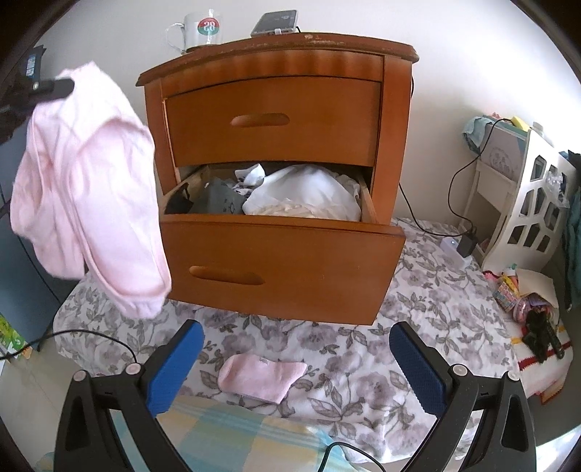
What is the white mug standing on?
The top of the brown wooden cabinet
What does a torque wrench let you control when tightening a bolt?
How much turning force is applied
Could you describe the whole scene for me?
A brown wooden cabinet stands against a pale wall, with an open drawer full of white and grey cloth. A pale pink cloth hangs in the air on the left, and another pink piece lies on the grey-and-white patterned floor covering. Two dark gripper fingers with blue inner pads reach in from the bottom, and a white shelf or rack with assorted items stands on the right.
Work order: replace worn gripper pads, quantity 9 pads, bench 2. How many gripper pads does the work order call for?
The work order calls for 9 pads.
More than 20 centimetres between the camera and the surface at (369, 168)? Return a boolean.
true
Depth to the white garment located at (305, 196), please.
Its depth is about 35.3 centimetres.
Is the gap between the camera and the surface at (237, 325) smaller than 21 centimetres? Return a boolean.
false
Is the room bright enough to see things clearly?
Yes, the room is brightly lit and most things are easy to make out.
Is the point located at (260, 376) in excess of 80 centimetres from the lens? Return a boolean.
false
